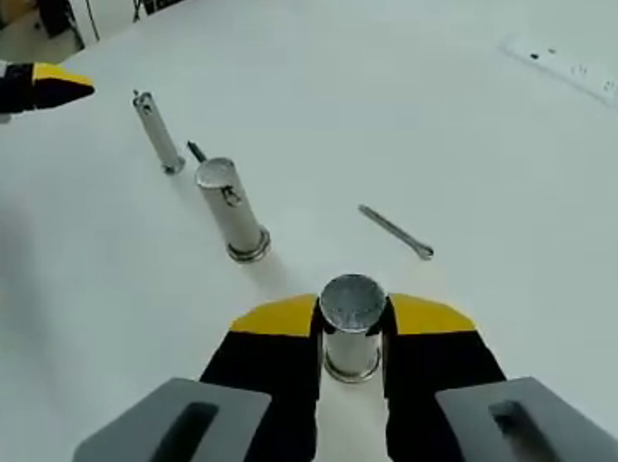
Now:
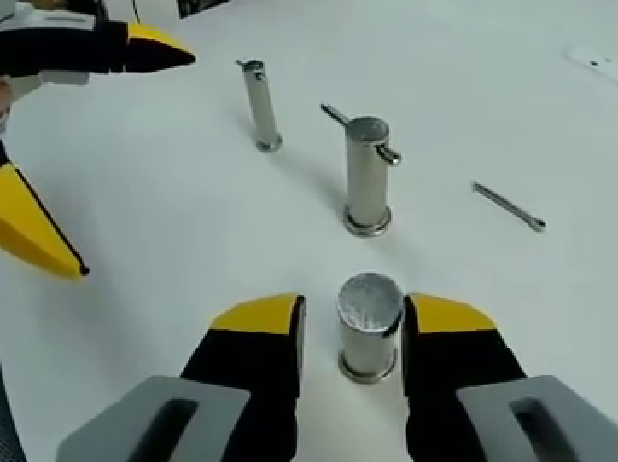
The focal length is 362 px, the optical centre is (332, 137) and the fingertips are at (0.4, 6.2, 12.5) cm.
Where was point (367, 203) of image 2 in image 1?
[243, 230]
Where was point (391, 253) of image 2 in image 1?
[263, 278]
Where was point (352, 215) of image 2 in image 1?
[230, 242]
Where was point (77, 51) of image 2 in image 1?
out of view
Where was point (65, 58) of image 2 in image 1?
out of view
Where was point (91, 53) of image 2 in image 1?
[6, 97]
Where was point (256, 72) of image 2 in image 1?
[146, 105]
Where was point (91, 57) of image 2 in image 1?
[6, 100]
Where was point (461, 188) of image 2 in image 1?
[351, 209]
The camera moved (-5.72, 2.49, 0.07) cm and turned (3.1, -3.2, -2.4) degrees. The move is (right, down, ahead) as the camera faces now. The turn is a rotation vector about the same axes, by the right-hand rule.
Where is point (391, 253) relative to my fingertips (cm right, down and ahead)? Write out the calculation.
In image 1: (263, 278)
Lens distortion: small
With the camera's turn undone = (263, 278) rotated by (-3.1, 3.2, 2.4) degrees = (276, 297)
Shift in x = 276 - 391 = -115 px
Pixels from centre = 276 - 332 = -56 px
Depth = (focal length · move right - pixels from centre · move ahead) / shift = (362 · (-5.72) - (-56) · 0.07) / (-115) = (-2070.64 - (-3.92)) / (-115) = -2066.72 / (-115) = 18.0 cm
Right of the camera ≈ 3.1 cm
Down from the camera ≈ 6.1 cm
Offset = (right, down, depth) - fingertips = (3.1, 6.1, 18.0) - (0.4, 6.2, 12.5) = (2.7, -0.1, 5.5) cm
Between the fingers? no
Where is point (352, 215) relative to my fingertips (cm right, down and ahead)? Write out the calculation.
In image 1: (230, 242)
Lens distortion: small
With the camera's turn undone = (230, 242) rotated by (-3.1, 3.2, 2.4) degrees = (245, 258)
Shift in x = 245 - 352 = -107 px
Pixels from centre = 245 - 332 = -87 px
Depth = (focal length · move right - pixels from centre · move ahead) / shift = (362 · (-5.72) - (-87) · 0.07) / (-107) = (-2070.64 - (-6.09)) / (-107) = -2064.55 / (-107) = 19.3 cm
Right of the camera = (x - centre x) · depth / focal length = (352 - 332) · 19.3 / 362 = 1.1 cm
Down from the camera = (y - centre y) · depth / focal length = (215 - 137) · 19.3 / 362 = 4.2 cm
Offset = (right, down, depth) - fingertips = (1.1, 4.2, 19.3) - (0.4, 6.2, 12.5) = (0.7, -2.0, 6.8) cm
Between the fingers? no
